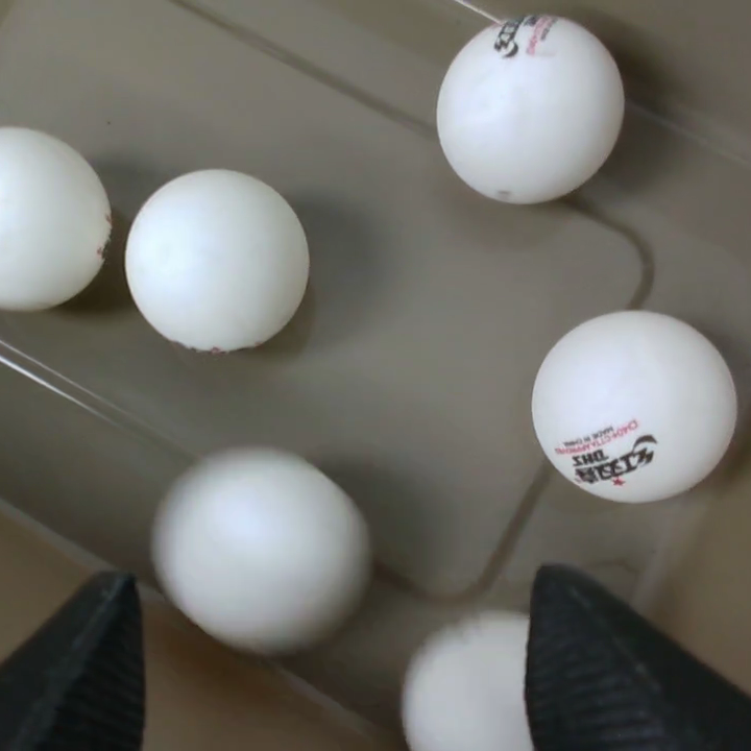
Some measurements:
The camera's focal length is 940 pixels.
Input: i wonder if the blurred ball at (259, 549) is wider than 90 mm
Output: no
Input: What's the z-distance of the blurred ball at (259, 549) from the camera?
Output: 18.4 cm
